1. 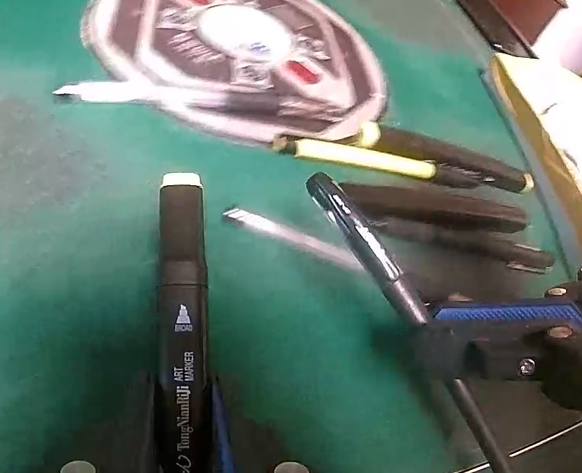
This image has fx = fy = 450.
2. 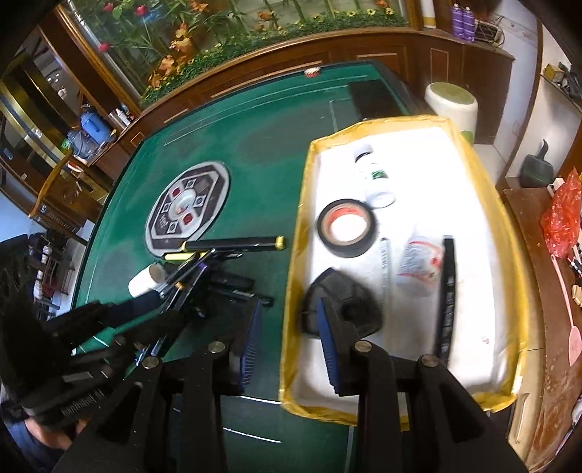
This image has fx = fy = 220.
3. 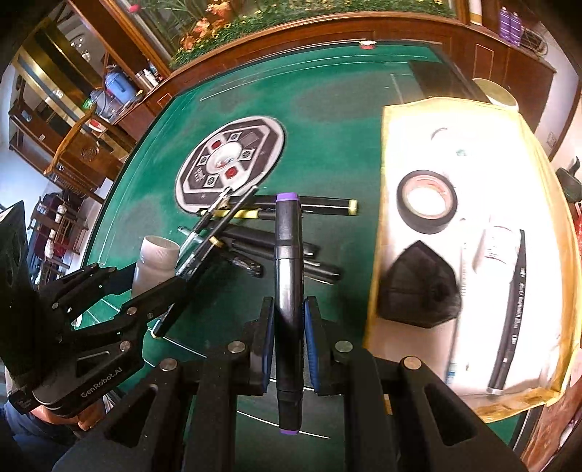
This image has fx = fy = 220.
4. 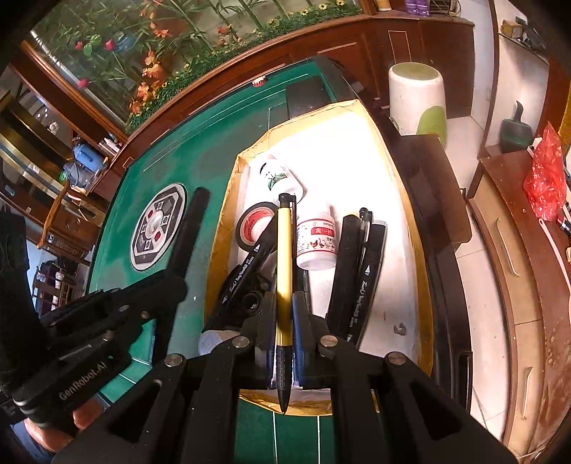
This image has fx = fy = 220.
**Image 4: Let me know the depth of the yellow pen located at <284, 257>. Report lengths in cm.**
12.8cm

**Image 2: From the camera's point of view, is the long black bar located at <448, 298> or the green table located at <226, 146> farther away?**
The green table

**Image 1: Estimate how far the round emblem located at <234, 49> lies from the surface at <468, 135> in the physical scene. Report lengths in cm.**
17.7cm

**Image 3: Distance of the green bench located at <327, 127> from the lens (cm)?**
26.5cm

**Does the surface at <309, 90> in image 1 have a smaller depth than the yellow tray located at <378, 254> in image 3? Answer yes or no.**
No

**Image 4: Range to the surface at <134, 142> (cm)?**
121.1cm

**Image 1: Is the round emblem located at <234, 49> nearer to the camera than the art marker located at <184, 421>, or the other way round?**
The art marker

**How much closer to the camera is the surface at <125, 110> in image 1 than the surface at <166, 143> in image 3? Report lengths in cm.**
22.4cm

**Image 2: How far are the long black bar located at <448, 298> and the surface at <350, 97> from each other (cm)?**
38.3cm

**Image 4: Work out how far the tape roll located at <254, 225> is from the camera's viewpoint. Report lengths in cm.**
25.0cm

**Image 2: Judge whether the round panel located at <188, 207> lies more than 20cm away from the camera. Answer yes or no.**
Yes

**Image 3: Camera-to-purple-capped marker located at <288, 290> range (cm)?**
11.1cm

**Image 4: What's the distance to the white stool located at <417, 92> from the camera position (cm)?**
65.0cm

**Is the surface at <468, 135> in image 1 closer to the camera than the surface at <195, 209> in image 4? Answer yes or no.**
No

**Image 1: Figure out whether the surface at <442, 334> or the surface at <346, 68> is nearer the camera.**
The surface at <442, 334>

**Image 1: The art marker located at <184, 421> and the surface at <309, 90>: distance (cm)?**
20.6cm

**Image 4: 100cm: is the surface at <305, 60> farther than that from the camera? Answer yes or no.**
No

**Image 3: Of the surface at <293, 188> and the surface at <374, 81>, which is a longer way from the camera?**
The surface at <374, 81>

